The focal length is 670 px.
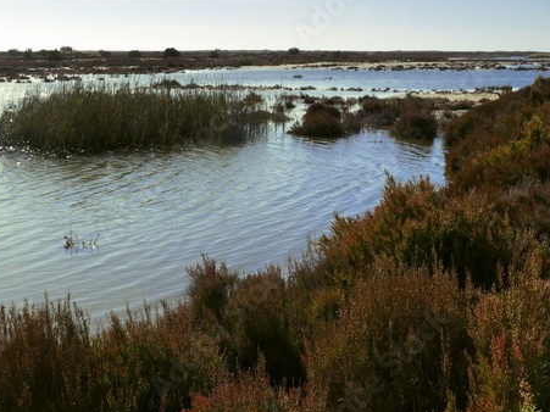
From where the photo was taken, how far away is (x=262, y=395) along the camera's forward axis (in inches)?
173

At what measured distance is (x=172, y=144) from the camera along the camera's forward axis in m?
22.6

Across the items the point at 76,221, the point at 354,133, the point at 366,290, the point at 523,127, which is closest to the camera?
the point at 366,290

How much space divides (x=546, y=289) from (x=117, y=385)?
314cm

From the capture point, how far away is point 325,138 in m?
24.8

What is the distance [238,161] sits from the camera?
19.3 m

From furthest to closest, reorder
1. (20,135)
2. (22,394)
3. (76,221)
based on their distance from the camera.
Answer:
(20,135), (76,221), (22,394)

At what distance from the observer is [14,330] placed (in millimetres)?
4930

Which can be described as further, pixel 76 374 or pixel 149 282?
pixel 149 282

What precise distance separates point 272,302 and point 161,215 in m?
6.58

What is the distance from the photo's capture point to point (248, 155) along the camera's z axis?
2053 cm

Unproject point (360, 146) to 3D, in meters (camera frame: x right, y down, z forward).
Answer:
(2.93, -2.04, 22.74)

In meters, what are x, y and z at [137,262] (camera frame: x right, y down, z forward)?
(-1.99, 0.81, 9.71)

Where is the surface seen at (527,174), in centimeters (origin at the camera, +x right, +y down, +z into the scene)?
(397, -50, 1042)

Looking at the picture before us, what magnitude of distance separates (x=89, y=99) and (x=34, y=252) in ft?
42.9

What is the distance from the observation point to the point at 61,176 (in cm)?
1671

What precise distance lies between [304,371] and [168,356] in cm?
138

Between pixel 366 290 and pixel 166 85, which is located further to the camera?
pixel 166 85

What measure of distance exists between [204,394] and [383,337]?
138cm

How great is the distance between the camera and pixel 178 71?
224 feet

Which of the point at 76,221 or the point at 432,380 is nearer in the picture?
the point at 432,380

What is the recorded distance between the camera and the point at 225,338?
6.24m

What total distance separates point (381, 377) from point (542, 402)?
1.07m
